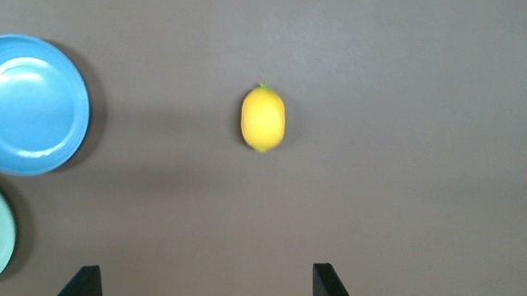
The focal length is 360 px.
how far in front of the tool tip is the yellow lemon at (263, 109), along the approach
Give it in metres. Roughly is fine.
About 0.31 m.
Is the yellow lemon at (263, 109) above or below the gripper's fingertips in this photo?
Above.
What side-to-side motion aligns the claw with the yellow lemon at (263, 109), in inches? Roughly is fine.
Right: 2 in.
